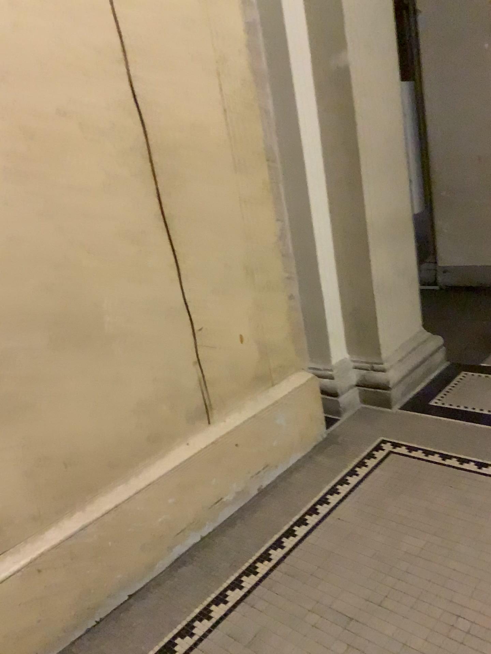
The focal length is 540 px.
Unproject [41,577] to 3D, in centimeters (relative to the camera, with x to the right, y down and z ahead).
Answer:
(-65, 82, 173)

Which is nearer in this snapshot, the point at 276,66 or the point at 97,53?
the point at 97,53

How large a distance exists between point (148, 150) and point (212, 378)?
951mm

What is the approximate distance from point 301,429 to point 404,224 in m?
1.43

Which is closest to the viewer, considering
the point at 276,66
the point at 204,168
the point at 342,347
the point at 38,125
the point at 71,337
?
the point at 38,125

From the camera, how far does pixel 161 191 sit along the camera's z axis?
81.1 inches

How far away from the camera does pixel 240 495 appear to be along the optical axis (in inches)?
94.3

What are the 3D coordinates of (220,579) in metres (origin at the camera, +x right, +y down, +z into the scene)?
(-0.09, 0.94, 1.96)

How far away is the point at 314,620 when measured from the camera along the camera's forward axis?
1.72 meters

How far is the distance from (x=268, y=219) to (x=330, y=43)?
1000mm

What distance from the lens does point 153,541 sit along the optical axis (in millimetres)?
2053

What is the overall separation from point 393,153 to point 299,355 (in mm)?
1310

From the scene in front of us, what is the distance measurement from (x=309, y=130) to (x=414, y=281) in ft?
4.01

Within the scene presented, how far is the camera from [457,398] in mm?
3012

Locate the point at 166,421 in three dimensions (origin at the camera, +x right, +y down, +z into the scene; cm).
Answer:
(-31, 40, 215)

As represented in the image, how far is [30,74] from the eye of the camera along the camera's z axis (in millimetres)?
1658

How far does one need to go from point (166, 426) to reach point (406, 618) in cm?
106

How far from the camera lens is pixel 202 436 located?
7.38ft

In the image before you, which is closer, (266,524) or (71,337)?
(71,337)

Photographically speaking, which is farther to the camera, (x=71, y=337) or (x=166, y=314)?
(x=166, y=314)

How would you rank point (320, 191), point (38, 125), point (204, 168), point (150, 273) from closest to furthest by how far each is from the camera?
1. point (38, 125)
2. point (150, 273)
3. point (204, 168)
4. point (320, 191)

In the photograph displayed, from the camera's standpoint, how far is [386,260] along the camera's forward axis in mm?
3090

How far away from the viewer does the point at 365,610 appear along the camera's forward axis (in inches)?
67.9
